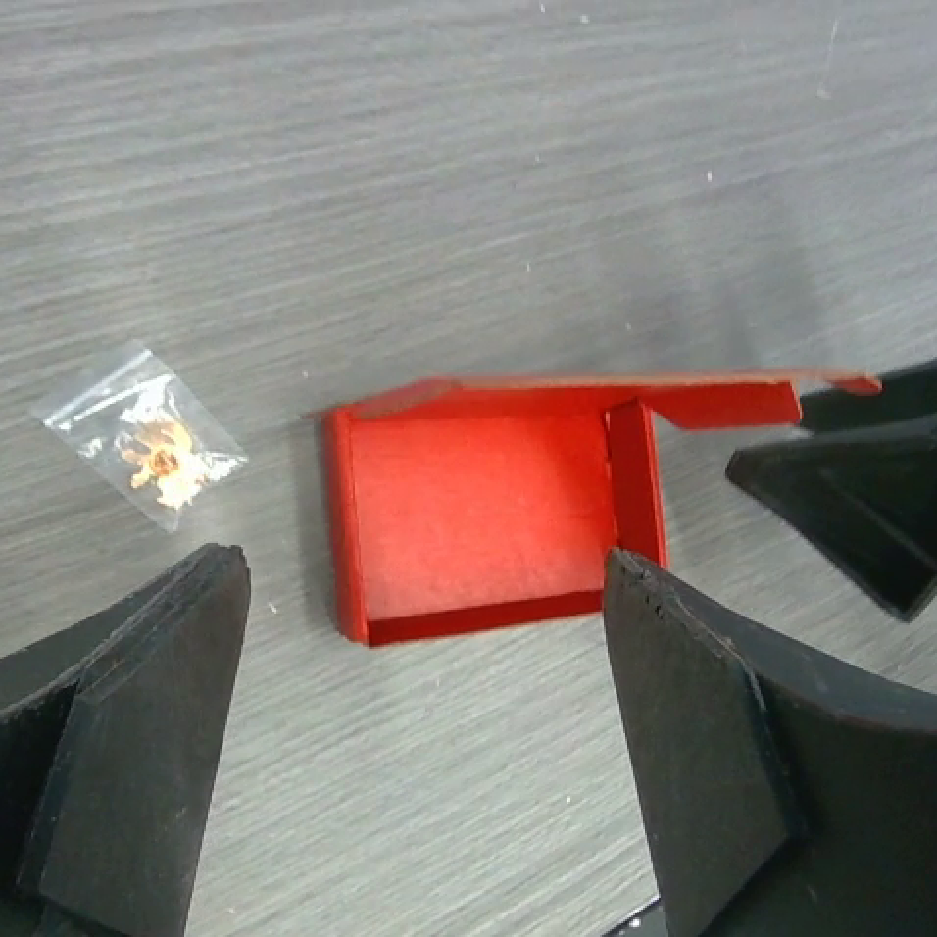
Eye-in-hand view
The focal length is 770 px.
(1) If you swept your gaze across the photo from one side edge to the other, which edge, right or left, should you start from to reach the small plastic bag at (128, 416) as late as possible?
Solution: Right.
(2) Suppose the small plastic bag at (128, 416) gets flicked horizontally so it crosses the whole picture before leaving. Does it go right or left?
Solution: Right.
